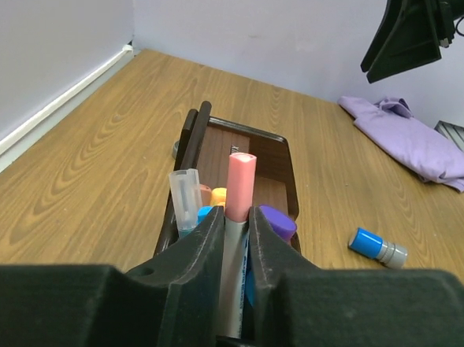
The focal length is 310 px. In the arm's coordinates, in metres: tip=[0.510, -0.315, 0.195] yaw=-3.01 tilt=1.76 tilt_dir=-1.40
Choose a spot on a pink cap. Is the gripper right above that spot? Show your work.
Pink cap: pixel (242, 163)
Where the gripper would land: (236, 213)
Error right in the image ≈ -0.003 m
Error up in the image ≈ 0.005 m
Image right, in the arm's axes = (cos(yaw), sin(yaw)) = (cos(-3.01), sin(-3.01)) = (-0.991, -0.131)
Image up, in the arm's axes = (-sin(yaw), cos(yaw)) = (0.131, -0.991)
Move = error right × image right + error up × image up = -0.003 × (-0.991, -0.131) + 0.005 × (0.131, -0.991) = (0.004, -0.005) m
New position = tip + move = (0.510, -0.315) + (0.004, -0.005) = (0.514, -0.320) m
Length of the move = √(0.004² + (-0.005)²) = 0.006 m
Lined up (within 0.02 m)? 0.006 < 0.02, so yes
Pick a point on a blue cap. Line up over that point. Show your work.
Blue cap: pixel (366, 243)
Where the gripper would land: (236, 213)
Error right in the image ≈ 0.176 m
Error up in the image ≈ 0.124 m, after correcting for the viewing angle (in raw pixels, the point is below the landing spot)
Image right, in the arm's axes = (cos(yaw), sin(yaw)) = (cos(-3.01), sin(-3.01)) = (-0.991, -0.131)
Image up, in the arm's axes = (-sin(yaw), cos(yaw)) = (0.131, -0.991)
Move = error right × image right + error up × image up = 0.176 × (-0.991, -0.131) + 0.124 × (0.131, -0.991) = (-0.158, -0.146) m
New position = tip + move = (0.510, -0.315) + (-0.158, -0.146) = (0.352, -0.461) m
Length of the move = √((-0.158)² + (-0.146)²) = 0.215 m
Lined up to begin with (within 0.02 m)? 0.215 ≥ 0.02, so no
